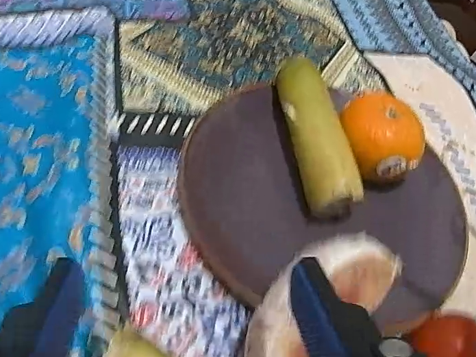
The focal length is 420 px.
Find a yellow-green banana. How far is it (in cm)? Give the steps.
Pixel: (317, 138)
Endpoints: (290, 144), (343, 130)
Size in pixels = sqrt((343 - 290)^2 + (144 - 130)^2) = 55 px
Real size ≈ 3.4 cm
Distance = focal length * real size / size in pixels = 420 * 3.4 / 55 = 26.0 cm
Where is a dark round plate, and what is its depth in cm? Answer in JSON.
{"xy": [243, 183], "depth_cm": 25.4}
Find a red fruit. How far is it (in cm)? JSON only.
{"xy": [454, 340], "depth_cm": 16.3}
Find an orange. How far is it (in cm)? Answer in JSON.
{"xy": [382, 138], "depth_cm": 24.4}
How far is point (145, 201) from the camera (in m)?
0.244
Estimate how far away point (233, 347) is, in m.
0.194
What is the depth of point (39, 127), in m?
0.272
